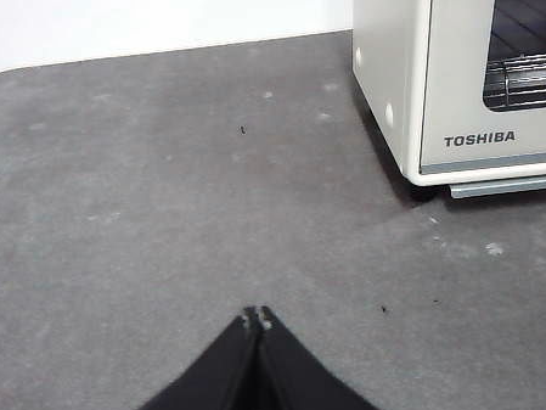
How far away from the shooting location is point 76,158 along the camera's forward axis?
1.611 feet

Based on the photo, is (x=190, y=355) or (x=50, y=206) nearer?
(x=190, y=355)

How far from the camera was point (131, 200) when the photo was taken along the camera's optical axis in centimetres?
41.9

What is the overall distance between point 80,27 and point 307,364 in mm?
717

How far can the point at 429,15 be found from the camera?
29.5 centimetres

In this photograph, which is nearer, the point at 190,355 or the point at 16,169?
the point at 190,355

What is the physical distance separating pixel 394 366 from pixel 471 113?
0.16m

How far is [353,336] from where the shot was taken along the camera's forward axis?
284 millimetres

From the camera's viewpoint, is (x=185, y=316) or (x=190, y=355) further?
(x=185, y=316)

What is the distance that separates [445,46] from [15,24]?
60.1 cm

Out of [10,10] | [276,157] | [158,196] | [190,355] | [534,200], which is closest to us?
[190,355]

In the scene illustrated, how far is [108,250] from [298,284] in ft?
0.44

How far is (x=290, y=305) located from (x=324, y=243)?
0.194 feet

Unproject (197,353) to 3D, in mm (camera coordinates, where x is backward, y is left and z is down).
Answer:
(-282, 39, 77)

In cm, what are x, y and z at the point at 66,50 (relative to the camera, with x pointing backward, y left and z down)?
(-72.9, 27.3, -20.4)

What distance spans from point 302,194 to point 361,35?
153mm

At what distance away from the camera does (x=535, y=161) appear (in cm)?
34.8

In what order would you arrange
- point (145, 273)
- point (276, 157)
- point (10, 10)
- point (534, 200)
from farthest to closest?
point (10, 10) → point (276, 157) → point (534, 200) → point (145, 273)

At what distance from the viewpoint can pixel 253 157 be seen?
18.21 inches

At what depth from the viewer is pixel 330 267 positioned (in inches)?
13.06

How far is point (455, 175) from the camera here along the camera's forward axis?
349mm

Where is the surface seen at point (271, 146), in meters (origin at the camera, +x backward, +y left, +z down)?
(-0.475, 0.001, -0.050)

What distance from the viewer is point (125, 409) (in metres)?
0.26
